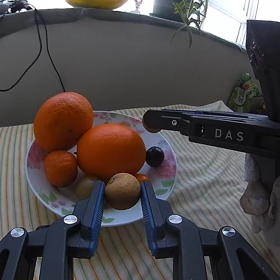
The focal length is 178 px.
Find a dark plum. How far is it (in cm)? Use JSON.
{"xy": [154, 156], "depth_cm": 20.2}
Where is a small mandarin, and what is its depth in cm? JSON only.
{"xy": [60, 168], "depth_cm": 16.1}
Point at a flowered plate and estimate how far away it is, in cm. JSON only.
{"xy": [166, 179], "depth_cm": 19.1}
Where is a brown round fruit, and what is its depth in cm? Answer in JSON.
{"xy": [123, 191], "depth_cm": 10.7}
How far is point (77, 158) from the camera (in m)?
0.178
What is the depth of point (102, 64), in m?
0.451
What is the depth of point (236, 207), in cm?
19.4
